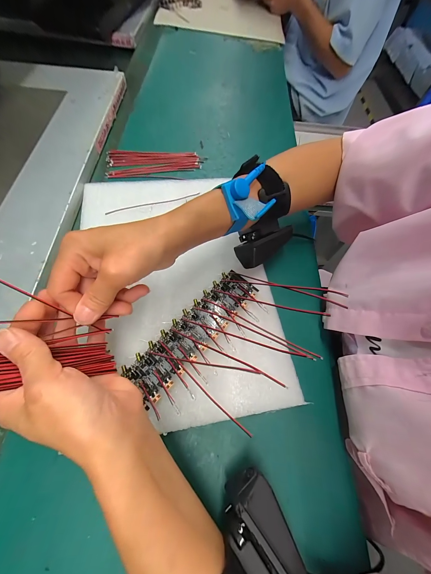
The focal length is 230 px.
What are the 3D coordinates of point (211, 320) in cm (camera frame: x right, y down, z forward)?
(-0.4, 3.7, 24.1)

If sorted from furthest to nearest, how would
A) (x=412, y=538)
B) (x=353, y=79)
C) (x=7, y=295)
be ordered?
(x=353, y=79) → (x=7, y=295) → (x=412, y=538)

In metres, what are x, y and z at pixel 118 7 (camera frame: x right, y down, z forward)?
(-0.225, -0.645, 0.537)

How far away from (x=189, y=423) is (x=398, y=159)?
0.936 feet

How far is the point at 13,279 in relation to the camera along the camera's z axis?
0.788ft

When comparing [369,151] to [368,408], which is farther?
[369,151]

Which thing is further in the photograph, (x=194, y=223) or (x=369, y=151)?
(x=369, y=151)

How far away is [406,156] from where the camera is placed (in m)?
0.185

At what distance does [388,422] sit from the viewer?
16.6 cm

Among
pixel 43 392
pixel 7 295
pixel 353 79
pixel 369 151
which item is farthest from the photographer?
pixel 353 79

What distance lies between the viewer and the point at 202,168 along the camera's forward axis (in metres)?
0.373

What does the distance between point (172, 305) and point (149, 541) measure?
0.569 ft

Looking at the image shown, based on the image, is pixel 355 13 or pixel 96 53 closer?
pixel 96 53

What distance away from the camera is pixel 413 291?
0.177 meters

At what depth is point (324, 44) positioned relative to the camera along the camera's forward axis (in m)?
0.804

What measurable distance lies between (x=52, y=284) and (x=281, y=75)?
98.2 centimetres

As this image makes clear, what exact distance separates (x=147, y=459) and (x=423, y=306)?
0.725 ft

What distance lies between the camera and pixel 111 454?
123 mm

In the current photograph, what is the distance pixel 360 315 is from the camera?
21.0 centimetres

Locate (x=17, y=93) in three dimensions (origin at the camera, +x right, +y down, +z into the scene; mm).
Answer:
(-333, -323, 387)

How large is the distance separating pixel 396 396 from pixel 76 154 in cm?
46.8

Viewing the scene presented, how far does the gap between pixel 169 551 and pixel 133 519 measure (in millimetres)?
24

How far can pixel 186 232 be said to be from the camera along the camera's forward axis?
177mm
